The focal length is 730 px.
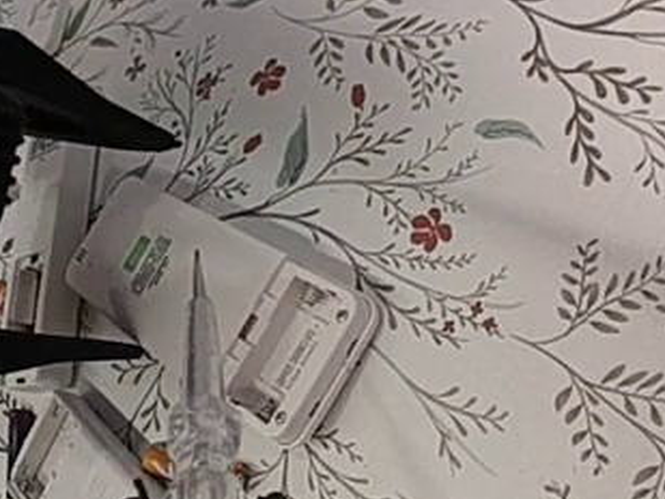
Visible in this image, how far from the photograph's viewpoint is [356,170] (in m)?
0.255

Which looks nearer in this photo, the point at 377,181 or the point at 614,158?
the point at 614,158

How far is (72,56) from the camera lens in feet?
1.272

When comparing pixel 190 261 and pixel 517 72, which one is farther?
pixel 190 261

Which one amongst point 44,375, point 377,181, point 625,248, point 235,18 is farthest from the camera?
point 235,18

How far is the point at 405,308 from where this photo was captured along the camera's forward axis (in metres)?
0.228

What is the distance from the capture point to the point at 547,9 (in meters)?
0.228

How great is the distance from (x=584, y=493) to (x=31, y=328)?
9.79 inches

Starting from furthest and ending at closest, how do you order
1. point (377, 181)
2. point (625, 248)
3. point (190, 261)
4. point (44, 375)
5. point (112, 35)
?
1. point (112, 35)
2. point (44, 375)
3. point (190, 261)
4. point (377, 181)
5. point (625, 248)

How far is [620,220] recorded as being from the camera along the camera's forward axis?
19.8cm

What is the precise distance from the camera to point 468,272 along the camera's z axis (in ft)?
0.722

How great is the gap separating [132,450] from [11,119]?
6.21 inches

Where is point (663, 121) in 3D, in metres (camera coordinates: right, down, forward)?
(0.097, -0.033, 0.197)

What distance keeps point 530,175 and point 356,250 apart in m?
0.063

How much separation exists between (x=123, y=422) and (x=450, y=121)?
171 mm

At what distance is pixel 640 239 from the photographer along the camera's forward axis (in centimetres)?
19.3

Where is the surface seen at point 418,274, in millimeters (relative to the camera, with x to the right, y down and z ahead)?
(27, 8, 230)

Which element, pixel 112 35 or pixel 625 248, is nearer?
pixel 625 248

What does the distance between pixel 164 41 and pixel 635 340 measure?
257mm

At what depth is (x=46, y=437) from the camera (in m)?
0.293

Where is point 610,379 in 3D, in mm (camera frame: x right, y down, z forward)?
(75, 36, 187)

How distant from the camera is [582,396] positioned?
0.624 ft

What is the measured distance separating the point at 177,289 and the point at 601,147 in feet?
0.514
